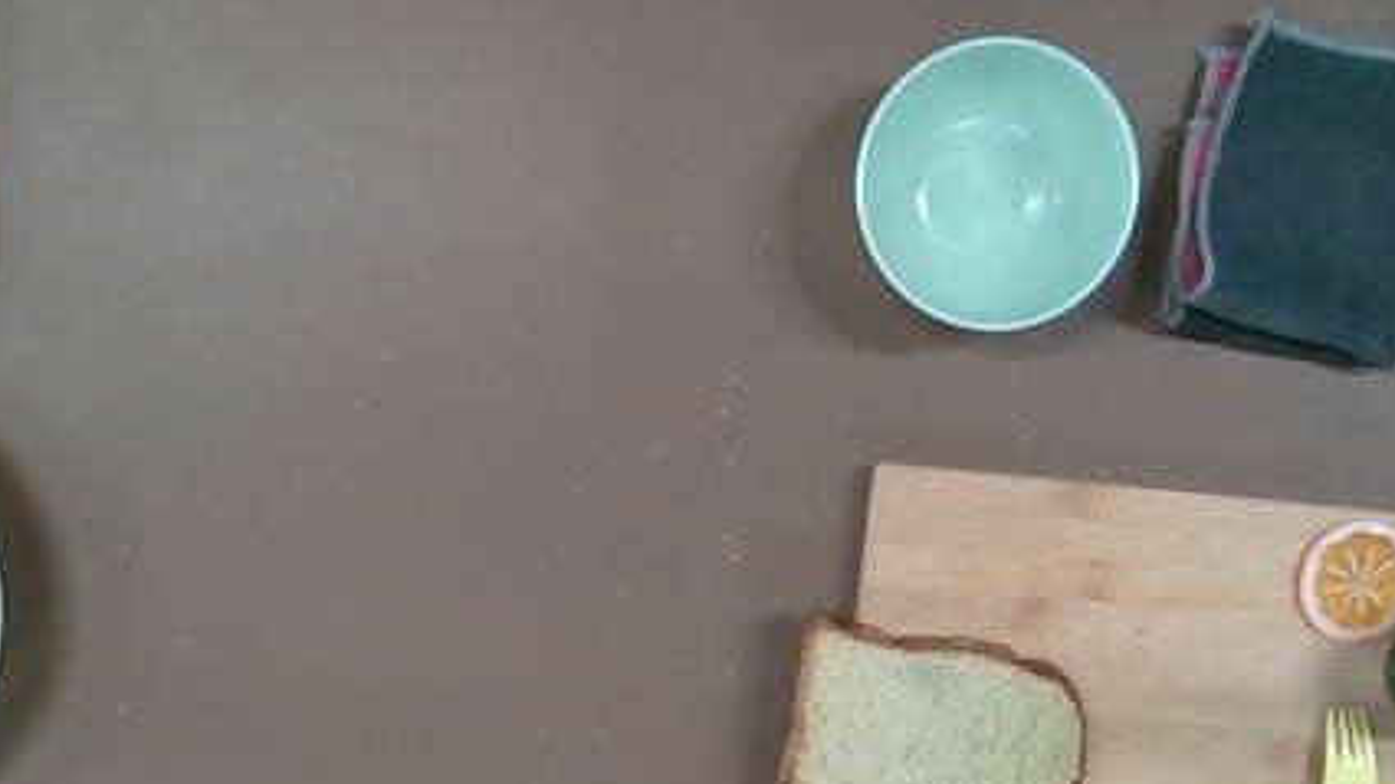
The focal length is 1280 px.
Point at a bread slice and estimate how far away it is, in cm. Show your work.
Pixel: (937, 749)
Edges: (792, 732), (1081, 778)
Apparent span = sqrt((1081 - 792)^2 + (778 - 732)^2) = 293 px
True span: about 13.8 cm
Distance = focal length * true span / apparent span = 1280 * 13.8 / 293 = 60.3 cm
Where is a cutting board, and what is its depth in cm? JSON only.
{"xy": [1150, 588], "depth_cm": 60.1}
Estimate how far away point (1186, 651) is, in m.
0.606
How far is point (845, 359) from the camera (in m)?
0.596
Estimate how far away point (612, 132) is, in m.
0.577
